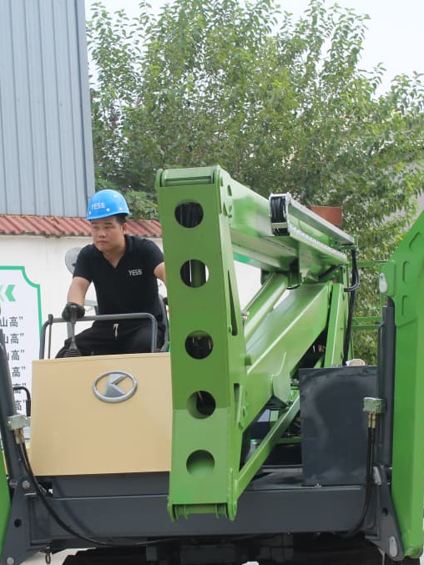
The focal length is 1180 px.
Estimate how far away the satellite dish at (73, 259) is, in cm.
735.9
